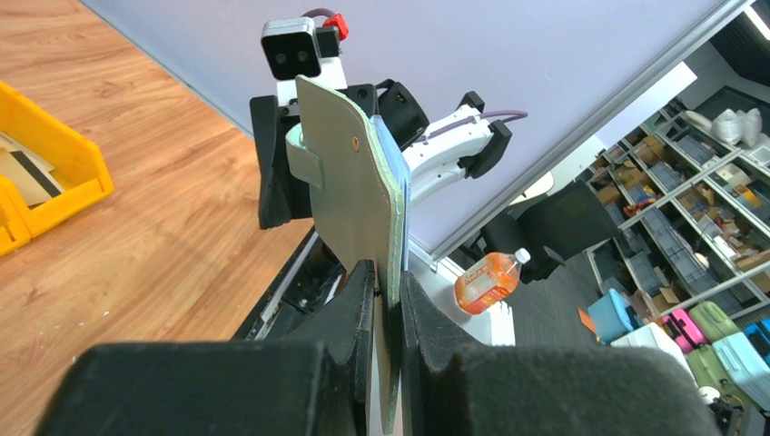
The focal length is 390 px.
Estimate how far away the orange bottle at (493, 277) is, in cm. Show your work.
Actual size ≈ 20.6 cm
Edge pixels: (458, 304), (528, 252)
Size in pixels = √((528 − 458)² + (304 − 252)²) = 87 px
Depth = focal length × actual size ÷ size in pixels = 390 × 20.6 ÷ 87 = 92.3 cm
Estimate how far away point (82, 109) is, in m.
0.62
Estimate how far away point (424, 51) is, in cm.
78.0
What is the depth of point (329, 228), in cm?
19.6
